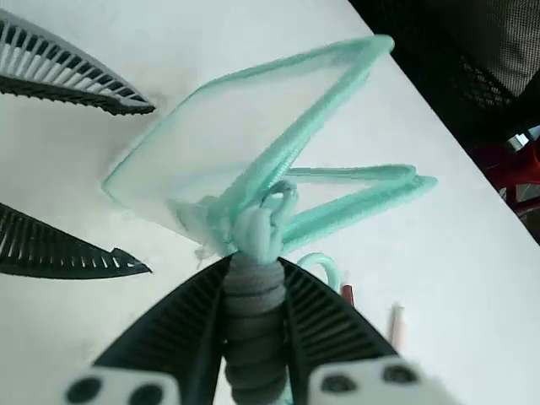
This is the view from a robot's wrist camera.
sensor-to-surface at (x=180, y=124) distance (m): 0.329
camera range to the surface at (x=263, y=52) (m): 0.391
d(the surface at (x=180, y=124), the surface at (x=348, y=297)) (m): 0.224
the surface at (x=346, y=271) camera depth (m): 0.380
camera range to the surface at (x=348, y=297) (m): 0.369
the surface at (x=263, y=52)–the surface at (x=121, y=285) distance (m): 0.261
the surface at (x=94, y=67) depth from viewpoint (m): 0.142
